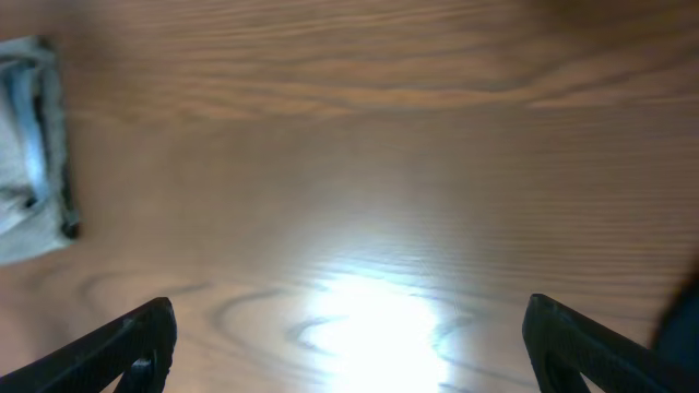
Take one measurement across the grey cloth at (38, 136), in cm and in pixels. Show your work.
True size ≈ 27.1 cm
Edges: (38, 39), (38, 254)
Size in pixels = 254 - 39 = 215 px
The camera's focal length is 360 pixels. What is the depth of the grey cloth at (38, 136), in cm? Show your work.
Distance = focal length × true size / size in pixels = 360 × 27.1 / 215 = 45.4 cm
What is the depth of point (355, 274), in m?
0.34
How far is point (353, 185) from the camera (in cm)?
33.4
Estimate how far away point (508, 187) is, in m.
0.29
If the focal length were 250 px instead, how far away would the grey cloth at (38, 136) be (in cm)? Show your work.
Distance = focal length × true size / size in pixels = 250 × 27.1 / 215 = 31.5 cm
